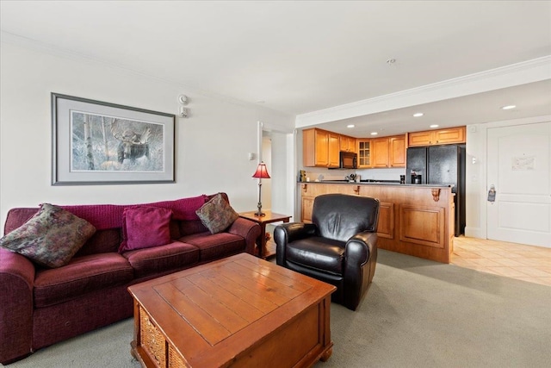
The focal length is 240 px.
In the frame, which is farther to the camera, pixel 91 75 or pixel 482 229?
pixel 482 229

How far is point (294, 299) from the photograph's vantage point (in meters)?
1.40

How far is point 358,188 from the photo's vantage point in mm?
4086

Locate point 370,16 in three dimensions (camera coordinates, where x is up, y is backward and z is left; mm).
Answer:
(1283, -1870, -731)

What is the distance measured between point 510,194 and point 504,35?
3361 millimetres

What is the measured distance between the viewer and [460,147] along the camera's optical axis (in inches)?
184

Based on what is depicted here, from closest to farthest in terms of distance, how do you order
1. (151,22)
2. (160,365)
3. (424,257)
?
(160,365) < (151,22) < (424,257)

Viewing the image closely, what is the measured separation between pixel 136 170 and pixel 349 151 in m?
4.68

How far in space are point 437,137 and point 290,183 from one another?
316 centimetres

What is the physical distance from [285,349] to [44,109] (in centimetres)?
297

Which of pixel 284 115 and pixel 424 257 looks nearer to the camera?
pixel 424 257

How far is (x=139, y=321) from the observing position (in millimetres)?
1497

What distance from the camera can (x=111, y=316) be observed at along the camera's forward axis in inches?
73.4

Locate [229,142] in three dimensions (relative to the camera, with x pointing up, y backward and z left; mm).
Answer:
(651, -3832, 725)

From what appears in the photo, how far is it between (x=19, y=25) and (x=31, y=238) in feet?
5.75

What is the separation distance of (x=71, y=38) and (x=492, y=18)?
3528 millimetres

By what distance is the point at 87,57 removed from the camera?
8.28 feet

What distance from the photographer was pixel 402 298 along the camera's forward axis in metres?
2.29

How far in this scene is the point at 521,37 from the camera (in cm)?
211

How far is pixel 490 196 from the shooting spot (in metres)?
4.41

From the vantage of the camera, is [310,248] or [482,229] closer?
[310,248]

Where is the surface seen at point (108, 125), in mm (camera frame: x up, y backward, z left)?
(645, -2680, 1844)

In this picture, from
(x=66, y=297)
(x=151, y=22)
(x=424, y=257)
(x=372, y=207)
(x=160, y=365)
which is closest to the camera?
(x=160, y=365)
